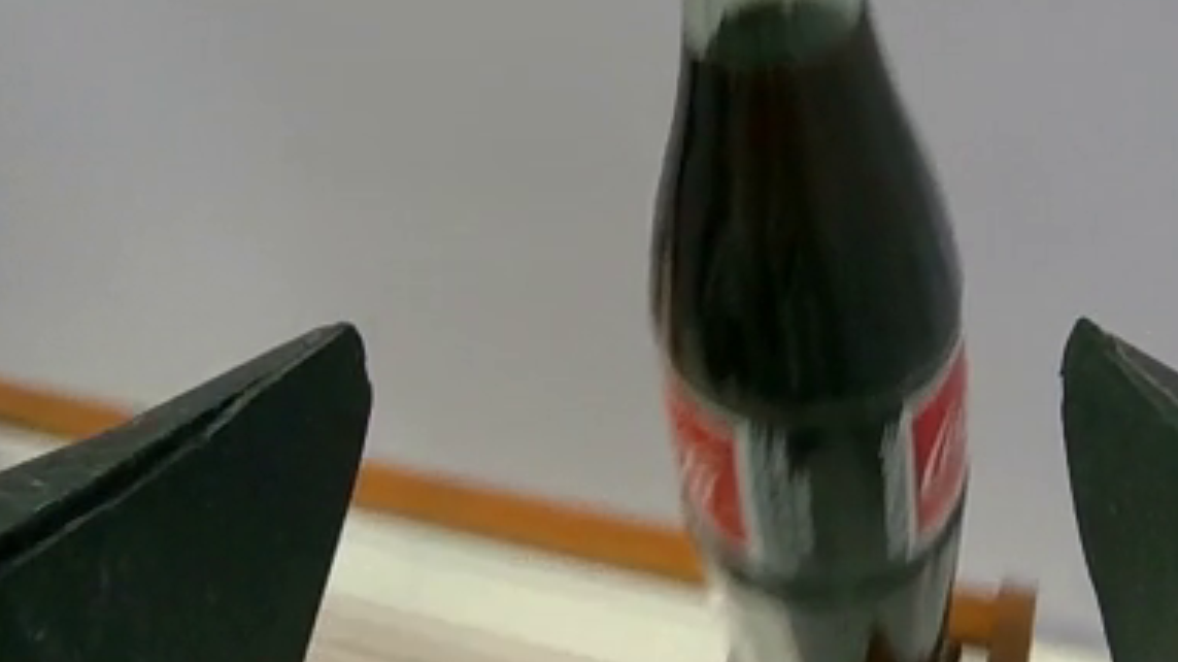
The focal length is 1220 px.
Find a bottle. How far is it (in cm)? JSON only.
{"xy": [805, 264], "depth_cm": 20.6}
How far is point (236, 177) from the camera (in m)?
0.620
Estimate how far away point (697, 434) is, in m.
0.236
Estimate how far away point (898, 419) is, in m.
0.226
